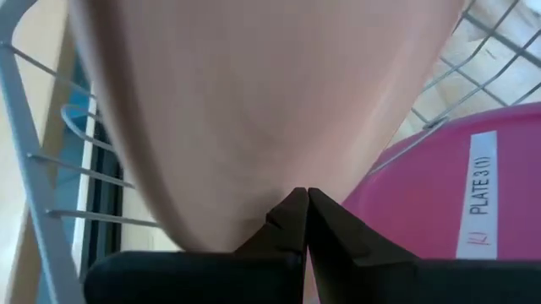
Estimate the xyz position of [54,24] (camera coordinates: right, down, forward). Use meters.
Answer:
(-0.301, -0.179, 0.373)

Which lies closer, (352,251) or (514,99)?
(352,251)

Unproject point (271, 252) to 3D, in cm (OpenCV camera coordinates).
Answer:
(0.0, 2.1, 5.9)

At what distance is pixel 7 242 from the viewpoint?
0.245 metres

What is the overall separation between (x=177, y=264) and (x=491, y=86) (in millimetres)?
310

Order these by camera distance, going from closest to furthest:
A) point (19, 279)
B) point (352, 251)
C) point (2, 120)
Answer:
point (352, 251)
point (19, 279)
point (2, 120)

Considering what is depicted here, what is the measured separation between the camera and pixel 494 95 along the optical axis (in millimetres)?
242

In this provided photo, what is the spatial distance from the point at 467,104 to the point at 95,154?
1.169ft

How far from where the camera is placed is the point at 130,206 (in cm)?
24.6

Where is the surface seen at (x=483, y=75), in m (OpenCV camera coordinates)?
(0.198, -0.074, 0.254)

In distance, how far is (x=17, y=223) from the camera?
0.252 m

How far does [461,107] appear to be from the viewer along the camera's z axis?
0.243 m

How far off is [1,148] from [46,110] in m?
0.058

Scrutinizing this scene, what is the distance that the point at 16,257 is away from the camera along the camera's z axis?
0.239m

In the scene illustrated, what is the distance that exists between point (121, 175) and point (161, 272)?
258 millimetres

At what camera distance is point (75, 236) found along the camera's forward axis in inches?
9.18

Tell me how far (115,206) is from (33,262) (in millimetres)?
85

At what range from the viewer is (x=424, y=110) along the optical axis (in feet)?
0.818

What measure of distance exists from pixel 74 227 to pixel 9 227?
2.82 inches

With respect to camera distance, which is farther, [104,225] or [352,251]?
[104,225]

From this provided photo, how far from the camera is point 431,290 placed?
0.035 meters

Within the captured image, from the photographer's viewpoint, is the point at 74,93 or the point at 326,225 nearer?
the point at 326,225

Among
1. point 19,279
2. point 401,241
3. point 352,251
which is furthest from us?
point 19,279
